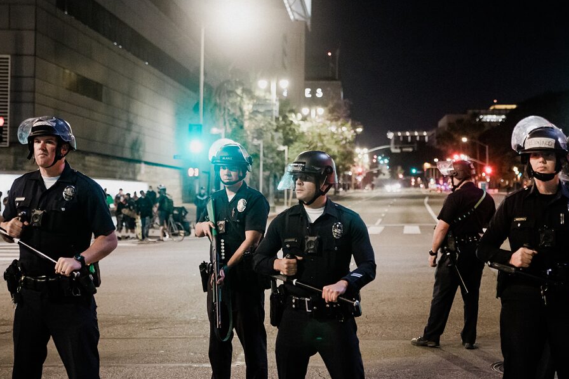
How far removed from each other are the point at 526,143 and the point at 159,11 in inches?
1640

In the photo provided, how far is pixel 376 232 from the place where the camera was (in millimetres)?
24402

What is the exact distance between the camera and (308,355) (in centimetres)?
391

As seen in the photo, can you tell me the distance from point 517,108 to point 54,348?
74848 millimetres

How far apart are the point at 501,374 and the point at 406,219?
88.9 feet

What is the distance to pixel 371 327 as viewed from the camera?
305 inches

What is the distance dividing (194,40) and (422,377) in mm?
48167

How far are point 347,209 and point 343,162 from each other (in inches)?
2516

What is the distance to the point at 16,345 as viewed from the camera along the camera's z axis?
3.89m

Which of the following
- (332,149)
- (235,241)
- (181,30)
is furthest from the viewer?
(332,149)

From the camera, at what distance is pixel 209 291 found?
4.85m

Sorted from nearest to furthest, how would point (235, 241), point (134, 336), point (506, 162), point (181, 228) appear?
1. point (235, 241)
2. point (134, 336)
3. point (181, 228)
4. point (506, 162)

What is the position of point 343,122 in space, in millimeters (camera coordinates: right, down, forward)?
(6239, -7087, 66085)

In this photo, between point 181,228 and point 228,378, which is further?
point 181,228

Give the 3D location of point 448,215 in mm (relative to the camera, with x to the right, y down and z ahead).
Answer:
(1726, 274, 6562)

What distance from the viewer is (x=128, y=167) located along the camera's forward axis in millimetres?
37071

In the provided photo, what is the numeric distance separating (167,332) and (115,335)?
599 millimetres

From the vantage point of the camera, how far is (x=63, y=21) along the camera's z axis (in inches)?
1152

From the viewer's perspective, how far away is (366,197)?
6925 cm

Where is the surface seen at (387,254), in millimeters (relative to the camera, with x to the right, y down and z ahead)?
(2687, 1697, 16344)

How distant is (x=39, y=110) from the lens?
27.1 metres

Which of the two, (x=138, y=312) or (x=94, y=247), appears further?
(x=138, y=312)

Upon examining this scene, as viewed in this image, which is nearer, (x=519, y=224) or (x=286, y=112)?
(x=519, y=224)
